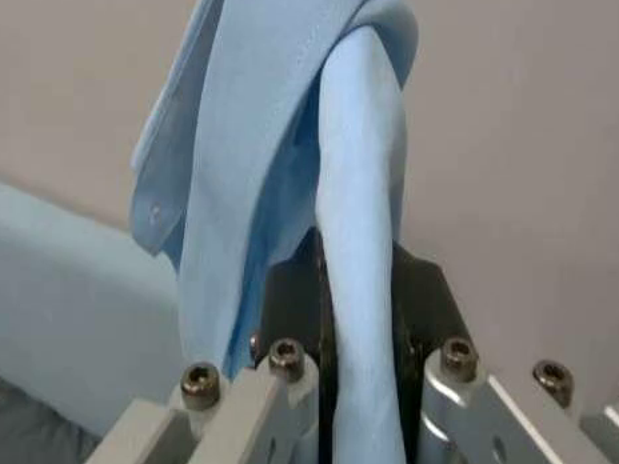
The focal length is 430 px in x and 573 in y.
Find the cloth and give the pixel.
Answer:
(358, 315)

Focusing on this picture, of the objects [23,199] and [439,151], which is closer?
[439,151]

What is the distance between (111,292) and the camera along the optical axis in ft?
2.819

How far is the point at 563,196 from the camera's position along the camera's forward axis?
0.568 m

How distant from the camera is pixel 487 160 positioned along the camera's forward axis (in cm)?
58.9

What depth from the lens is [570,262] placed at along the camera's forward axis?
0.587m

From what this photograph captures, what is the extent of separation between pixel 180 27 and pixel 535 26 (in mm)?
500

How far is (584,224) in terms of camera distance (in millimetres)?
568

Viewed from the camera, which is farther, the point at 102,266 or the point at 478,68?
the point at 102,266

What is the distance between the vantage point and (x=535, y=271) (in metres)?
0.606

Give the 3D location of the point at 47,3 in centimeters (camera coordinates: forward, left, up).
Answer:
(75.7, 45.6, 29.8)

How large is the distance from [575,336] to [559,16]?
32.8cm

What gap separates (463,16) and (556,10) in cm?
10.3

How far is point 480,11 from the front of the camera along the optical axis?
1.777 ft

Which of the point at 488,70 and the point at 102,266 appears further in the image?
the point at 102,266

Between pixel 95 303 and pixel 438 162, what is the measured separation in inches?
27.63

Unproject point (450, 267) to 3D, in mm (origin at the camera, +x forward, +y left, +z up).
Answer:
(645, -209, -40)

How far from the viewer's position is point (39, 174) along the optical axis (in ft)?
2.898
